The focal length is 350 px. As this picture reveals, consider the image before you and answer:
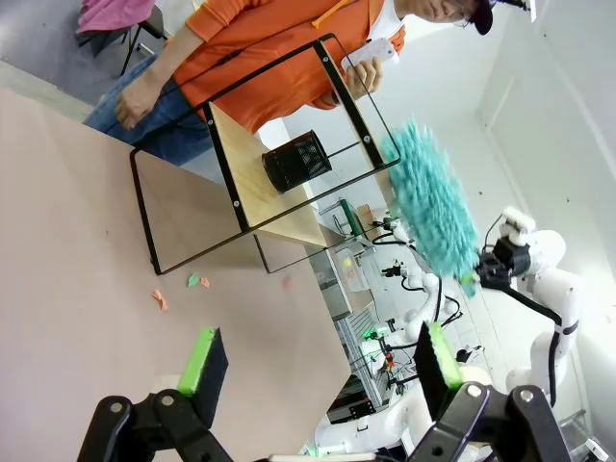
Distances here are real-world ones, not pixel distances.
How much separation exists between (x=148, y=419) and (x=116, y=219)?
0.401m

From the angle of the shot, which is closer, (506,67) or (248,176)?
(248,176)

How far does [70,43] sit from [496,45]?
3.048 metres

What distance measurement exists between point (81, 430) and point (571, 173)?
3048 mm

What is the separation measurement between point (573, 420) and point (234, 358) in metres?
4.322

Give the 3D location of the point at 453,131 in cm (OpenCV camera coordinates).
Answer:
(170.2, -122.5, 371.2)

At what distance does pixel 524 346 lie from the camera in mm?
3266

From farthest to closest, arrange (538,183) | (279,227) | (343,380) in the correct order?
(538,183)
(343,380)
(279,227)

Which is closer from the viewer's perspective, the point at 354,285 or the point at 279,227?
the point at 279,227

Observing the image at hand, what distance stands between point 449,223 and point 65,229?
50.9 centimetres

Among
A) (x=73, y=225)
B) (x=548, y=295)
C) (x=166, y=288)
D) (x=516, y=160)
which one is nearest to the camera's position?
(x=73, y=225)

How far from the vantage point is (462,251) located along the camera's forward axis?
1.716ft

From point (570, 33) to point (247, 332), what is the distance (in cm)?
227.8

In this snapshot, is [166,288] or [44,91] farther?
[44,91]

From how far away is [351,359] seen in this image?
1.987m

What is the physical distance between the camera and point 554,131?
2.131 meters

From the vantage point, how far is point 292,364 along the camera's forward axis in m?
0.736

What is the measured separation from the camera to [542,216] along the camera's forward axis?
299.3cm

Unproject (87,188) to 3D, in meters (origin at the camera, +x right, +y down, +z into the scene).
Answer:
(-0.283, -0.061, 0.382)

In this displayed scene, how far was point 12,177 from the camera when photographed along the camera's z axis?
0.270m

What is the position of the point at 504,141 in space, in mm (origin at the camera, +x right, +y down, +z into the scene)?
(2051, -992, 3147)

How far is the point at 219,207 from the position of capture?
737 millimetres

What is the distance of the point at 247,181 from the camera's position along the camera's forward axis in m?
0.477
